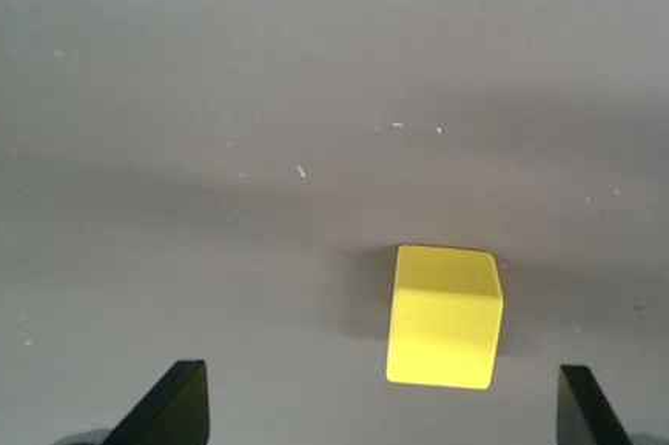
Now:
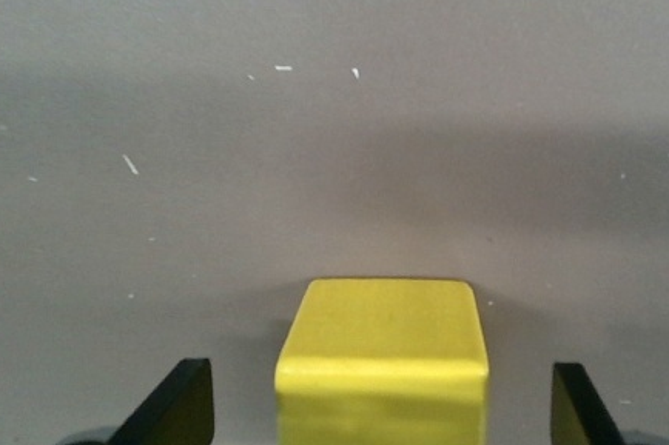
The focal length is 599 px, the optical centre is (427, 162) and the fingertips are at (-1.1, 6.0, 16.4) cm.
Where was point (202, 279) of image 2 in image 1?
[336, 240]
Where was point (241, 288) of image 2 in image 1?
[358, 247]
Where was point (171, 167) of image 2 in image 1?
[325, 173]
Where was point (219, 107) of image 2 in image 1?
[357, 142]
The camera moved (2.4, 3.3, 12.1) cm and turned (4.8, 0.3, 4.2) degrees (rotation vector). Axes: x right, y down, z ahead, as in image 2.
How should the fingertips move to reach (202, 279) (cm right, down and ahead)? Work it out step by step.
In image 1: (336, 240)
Lens distortion: small
Without the rotation = (336, 240) rotated by (-4.8, -0.3, -4.2) degrees = (339, 298)
Shift in x = 339 − 202 = 137 px
Pixels from centre = 339 − 427 = -88 px
Depth = (focal length × move right − pixels from centre × move ahead) / shift = (599 × 2.4 − (-88) × 12.1) / 137 = (1437.6 − (-1064.8)) / 137 = 2502.4 / 137 = 18.3 cm
Right of the camera = (x − centre x) × depth / focal length = (202 − 427) × 18.3 / 599 = -6.9 cm
Down from the camera = (y − centre y) × depth / focal length = (279 − 162) × 18.3 / 599 = 3.6 cm
Offset = (right, down, depth) − fingertips = (-6.9, 3.6, 18.3) − (-1.1, 6.0, 16.4) = (-5.8, -2.4, 1.9) cm
Between the fingers? no
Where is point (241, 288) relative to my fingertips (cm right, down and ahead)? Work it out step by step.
In image 1: (358, 247)
Lens distortion: small
Without the rotation = (358, 247) rotated by (-4.8, -0.3, -4.2) degrees = (362, 304)
Shift in x = 362 − 241 = 121 px
Pixels from centre = 362 − 427 = -65 px
Depth = (focal length × move right − pixels from centre × move ahead) / shift = (599 × 2.4 − (-65) × 12.1) / 121 = (1437.6 − (-786.5)) / 121 = 2224.1 / 121 = 18.4 cm
Right of the camera = (x − centre x) × depth / focal length = (241 − 427) × 18.4 / 599 = -5.7 cm
Down from the camera = (y − centre y) × depth / focal length = (288 − 162) × 18.4 / 599 = 3.9 cm
Offset = (right, down, depth) − fingertips = (-5.7, 3.9, 18.4) − (-1.1, 6.0, 16.4) = (-4.6, -2.1, 2.0) cm
Between the fingers? no
